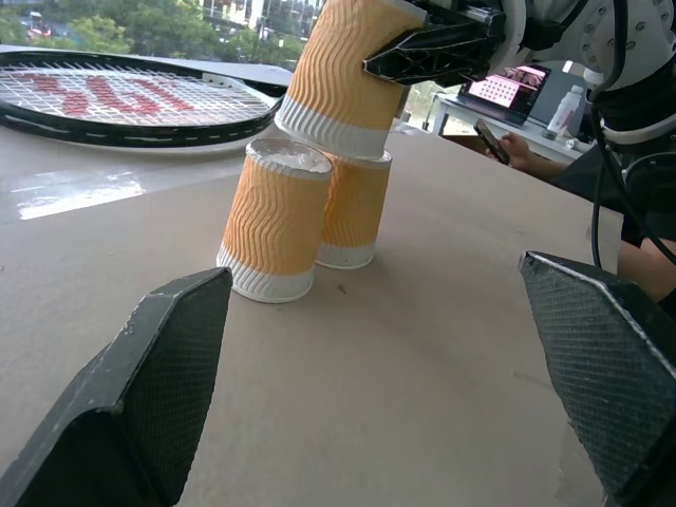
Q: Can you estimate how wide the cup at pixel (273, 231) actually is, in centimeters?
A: 6cm
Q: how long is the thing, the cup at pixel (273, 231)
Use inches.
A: 4in
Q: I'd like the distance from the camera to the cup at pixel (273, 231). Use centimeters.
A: 25cm
